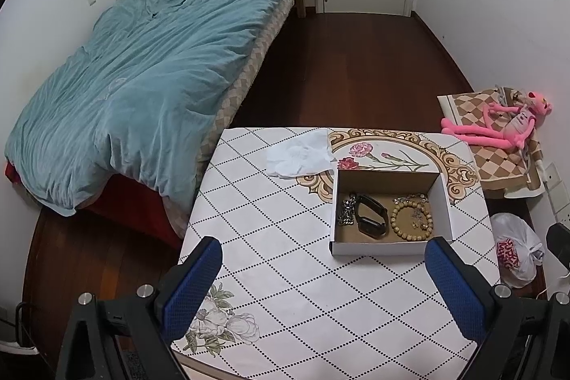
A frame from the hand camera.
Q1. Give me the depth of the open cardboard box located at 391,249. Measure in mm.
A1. 326 mm

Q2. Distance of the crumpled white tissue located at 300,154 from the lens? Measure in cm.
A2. 48 cm

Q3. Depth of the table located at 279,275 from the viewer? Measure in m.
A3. 0.35 m

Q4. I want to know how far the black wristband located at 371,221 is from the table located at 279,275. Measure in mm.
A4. 164 mm

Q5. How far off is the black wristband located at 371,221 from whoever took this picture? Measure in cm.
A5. 36 cm

